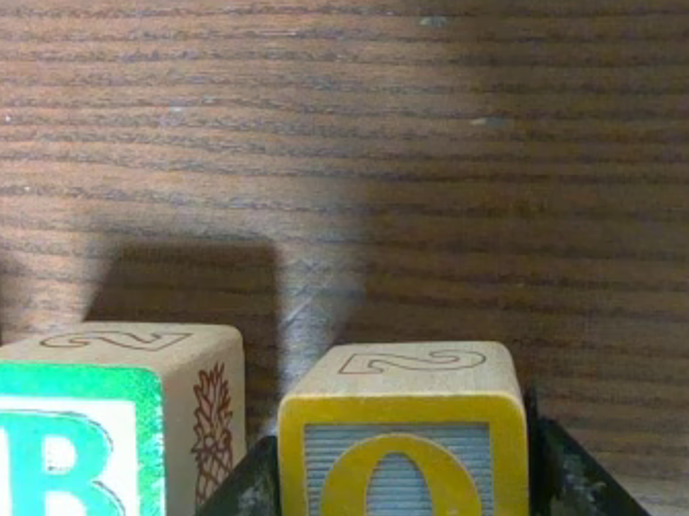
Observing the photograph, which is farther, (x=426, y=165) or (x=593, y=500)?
(x=426, y=165)

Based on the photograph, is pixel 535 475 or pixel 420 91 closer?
pixel 535 475

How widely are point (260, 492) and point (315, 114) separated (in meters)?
0.059

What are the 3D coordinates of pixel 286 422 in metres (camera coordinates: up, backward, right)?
(-0.020, -0.082, -0.007)

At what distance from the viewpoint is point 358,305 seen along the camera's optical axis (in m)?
0.110

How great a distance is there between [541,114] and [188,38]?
0.195 feet

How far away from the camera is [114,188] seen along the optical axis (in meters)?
0.117

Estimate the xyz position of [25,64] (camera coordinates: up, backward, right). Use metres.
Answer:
(0.033, -0.118, -0.055)

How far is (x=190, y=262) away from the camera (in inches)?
4.52

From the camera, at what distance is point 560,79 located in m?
0.101

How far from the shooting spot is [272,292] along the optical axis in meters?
0.112

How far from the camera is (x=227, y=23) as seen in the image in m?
0.111

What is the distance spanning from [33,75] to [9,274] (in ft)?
0.115

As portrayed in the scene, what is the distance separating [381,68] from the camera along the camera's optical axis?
0.349 ft

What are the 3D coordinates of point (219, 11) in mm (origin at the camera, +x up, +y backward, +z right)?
(41, -111, -21)

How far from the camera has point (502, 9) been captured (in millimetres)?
102

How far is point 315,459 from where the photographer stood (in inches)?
3.19

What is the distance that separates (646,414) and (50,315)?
0.102 meters

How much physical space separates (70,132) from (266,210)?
0.037m

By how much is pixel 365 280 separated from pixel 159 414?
3.9 cm
